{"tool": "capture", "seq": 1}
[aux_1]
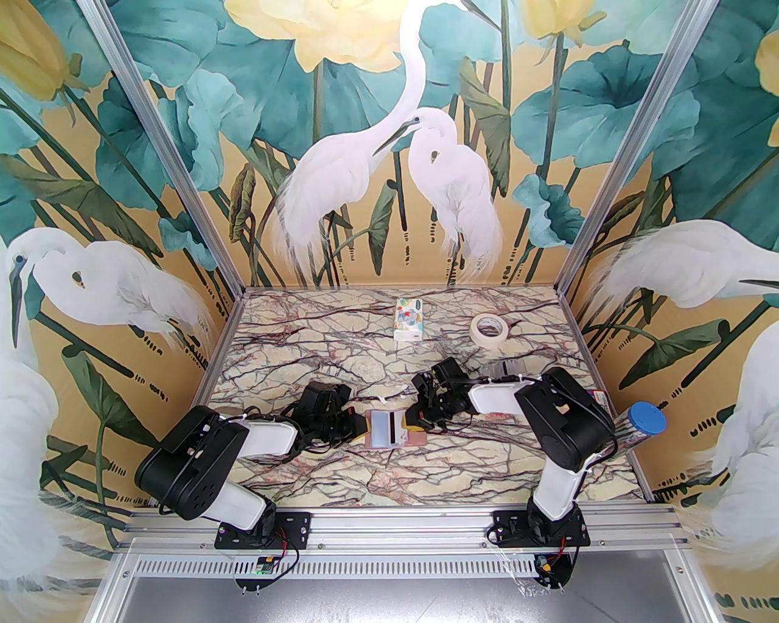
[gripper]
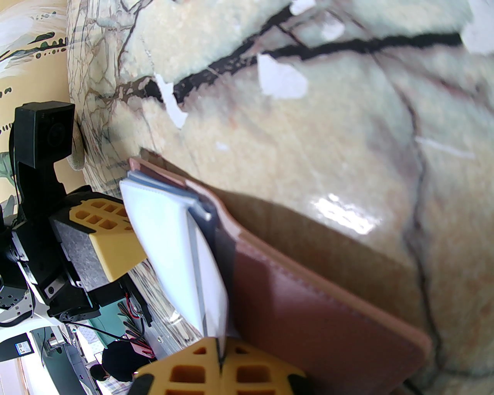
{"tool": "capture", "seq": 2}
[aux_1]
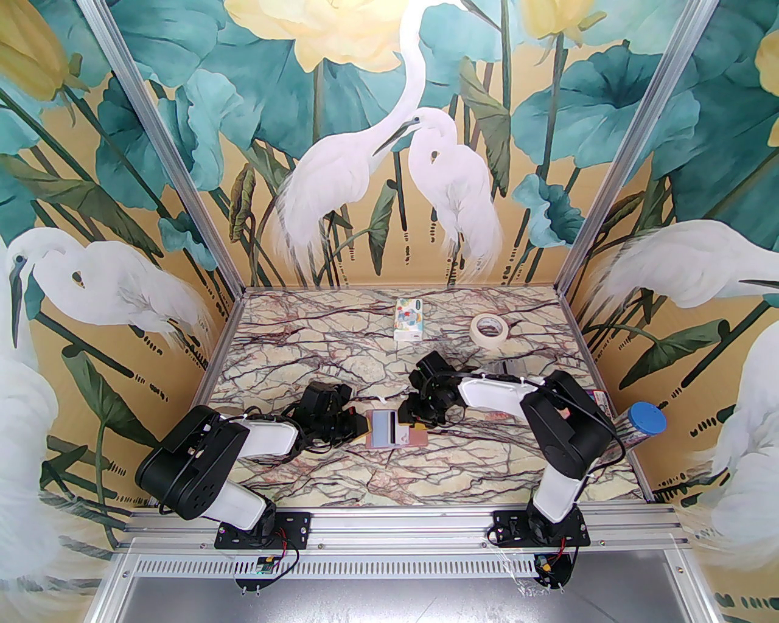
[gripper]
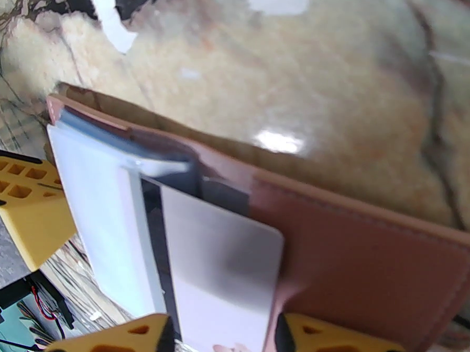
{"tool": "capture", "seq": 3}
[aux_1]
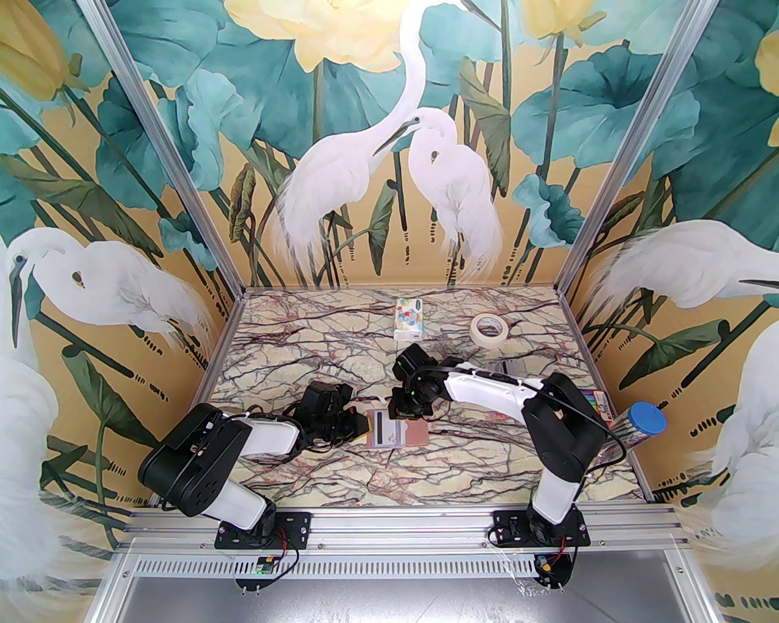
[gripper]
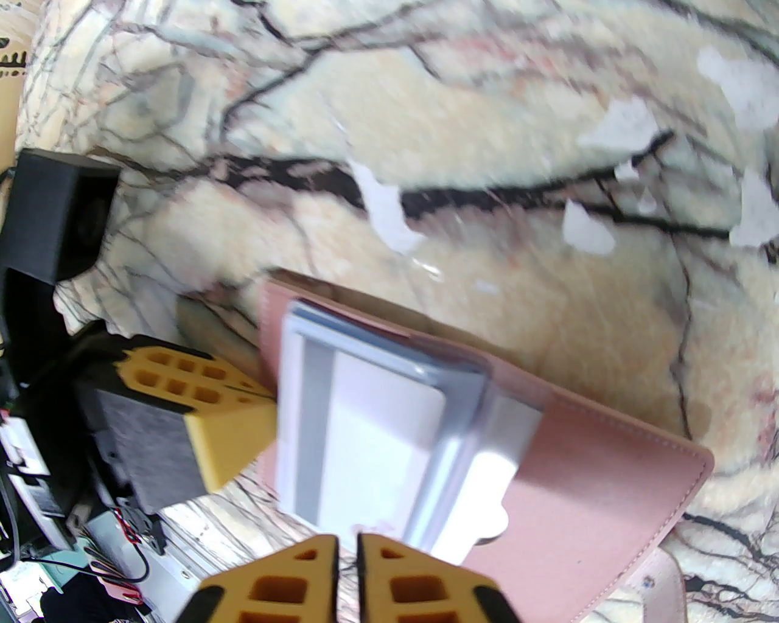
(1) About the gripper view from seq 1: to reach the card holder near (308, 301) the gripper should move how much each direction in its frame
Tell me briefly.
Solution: 1.9 cm right, 3.5 cm up and 1.7 cm back to get there.
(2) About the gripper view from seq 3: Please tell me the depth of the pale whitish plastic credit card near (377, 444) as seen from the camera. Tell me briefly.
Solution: The pale whitish plastic credit card near (377, 444) sits about 12.4 cm away.
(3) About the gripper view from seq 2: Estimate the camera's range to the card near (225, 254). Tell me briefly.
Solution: The depth is 9.1 cm.
